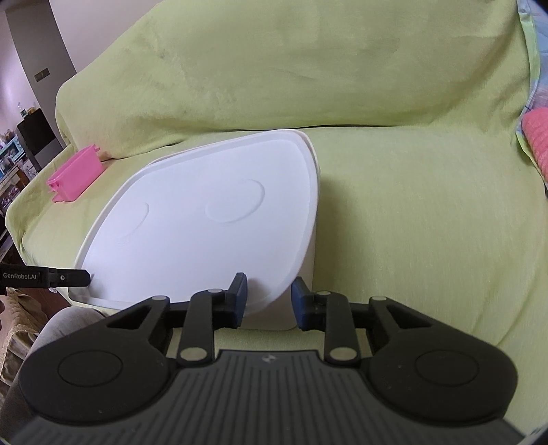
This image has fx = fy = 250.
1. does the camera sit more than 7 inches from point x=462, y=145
Yes.
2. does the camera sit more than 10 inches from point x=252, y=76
Yes.
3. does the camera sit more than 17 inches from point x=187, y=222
No.
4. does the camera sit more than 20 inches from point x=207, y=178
No.
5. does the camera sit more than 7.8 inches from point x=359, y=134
Yes.
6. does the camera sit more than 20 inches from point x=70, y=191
Yes.
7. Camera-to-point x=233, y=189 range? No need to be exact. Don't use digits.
Nine inches.
